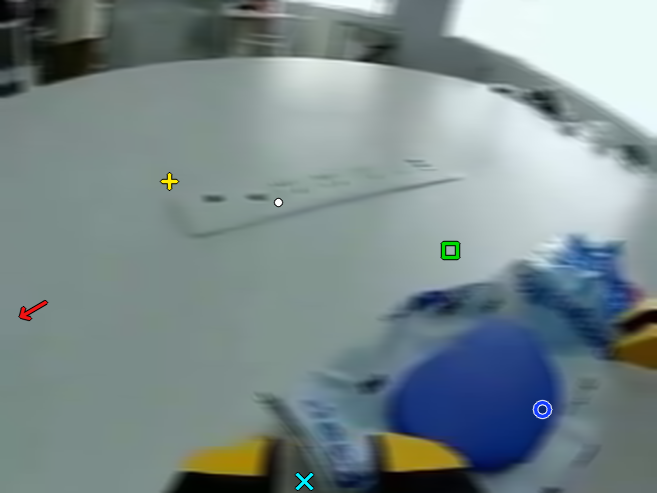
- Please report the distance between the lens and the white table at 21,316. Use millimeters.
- 147 mm
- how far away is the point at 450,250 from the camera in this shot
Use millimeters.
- 268 mm
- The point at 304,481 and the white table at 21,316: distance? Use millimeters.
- 175 mm
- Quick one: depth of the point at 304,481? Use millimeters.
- 122 mm
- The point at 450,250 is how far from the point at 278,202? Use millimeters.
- 137 mm
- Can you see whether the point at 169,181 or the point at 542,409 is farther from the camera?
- the point at 169,181
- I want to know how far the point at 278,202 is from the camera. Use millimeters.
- 273 mm
